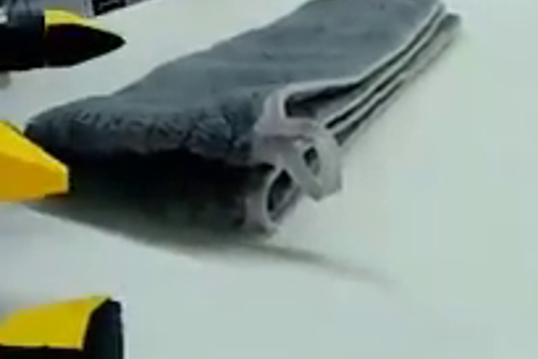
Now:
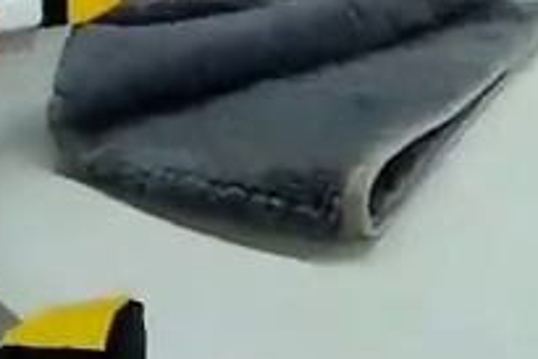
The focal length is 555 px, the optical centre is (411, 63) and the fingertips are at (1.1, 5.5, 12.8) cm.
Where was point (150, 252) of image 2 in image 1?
[105, 266]
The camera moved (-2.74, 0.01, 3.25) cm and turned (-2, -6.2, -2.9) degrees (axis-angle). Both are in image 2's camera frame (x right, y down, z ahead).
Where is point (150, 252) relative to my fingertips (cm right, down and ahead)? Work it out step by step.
In image 1: (105, 266)
Lens distortion: too large to triangulate
Depth ~ 19.4 cm
Right of the camera ~ -10.4 cm
Down from the camera ~ 7.6 cm
From the fingertips = (right, down, depth) - fingertips = (-10.4, 7.6, 19.4) - (1.1, 5.5, 12.8) = (-11.5, 2.1, 6.6) cm
Between the fingers? no
